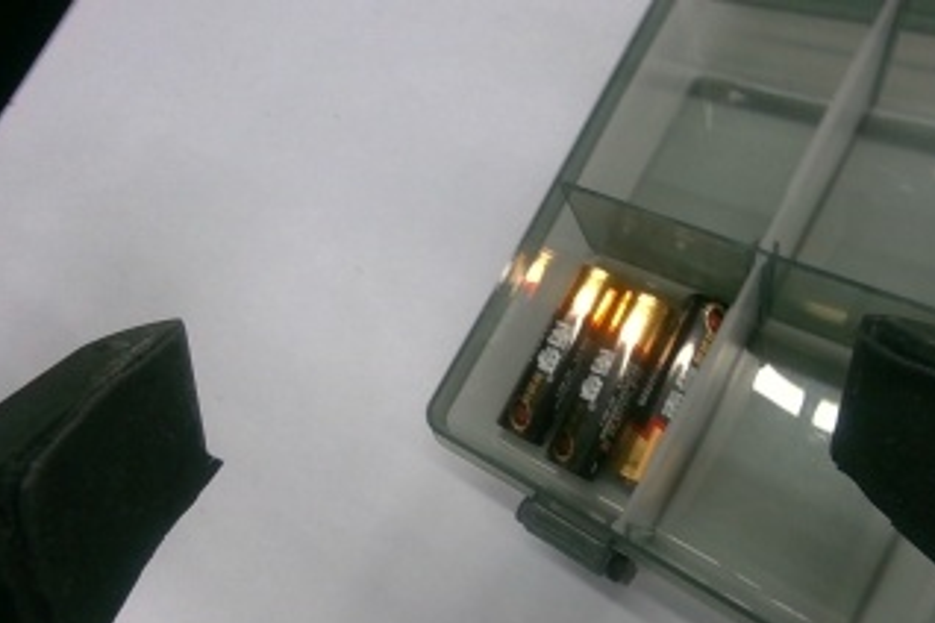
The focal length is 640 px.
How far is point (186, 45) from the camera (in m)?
0.289
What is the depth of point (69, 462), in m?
0.060
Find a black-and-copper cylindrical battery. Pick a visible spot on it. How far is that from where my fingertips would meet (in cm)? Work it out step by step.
Where the fingertips would meet: pixel (519, 389), depth ≈ 11.2 cm
Black-and-copper cylindrical battery: pixel (527, 412), depth ≈ 16.5 cm
Ahead = object depth - fingertip depth = 16.5 - 11.2 = 5.3 cm
Right of the fingertips ≈ 0.6 cm
Down from the fingertips ≈ 0.9 cm
Distance = √(ahead² + right² + down²) = √(5.3² + 0.6² + 0.9²) = 5.4 cm
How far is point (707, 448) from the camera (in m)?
0.161
